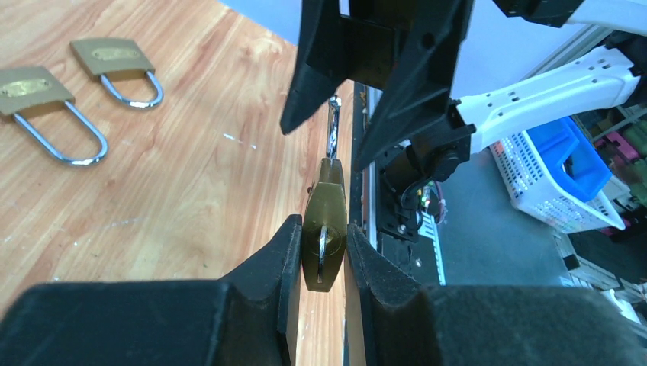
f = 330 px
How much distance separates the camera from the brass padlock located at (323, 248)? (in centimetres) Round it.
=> 12cm
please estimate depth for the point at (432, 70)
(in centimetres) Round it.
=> 21cm
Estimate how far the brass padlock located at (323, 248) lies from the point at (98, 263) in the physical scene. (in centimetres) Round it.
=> 24cm
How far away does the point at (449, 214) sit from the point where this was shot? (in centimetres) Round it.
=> 57cm
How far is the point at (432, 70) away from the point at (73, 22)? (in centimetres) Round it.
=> 42cm
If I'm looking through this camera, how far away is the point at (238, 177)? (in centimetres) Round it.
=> 38cm
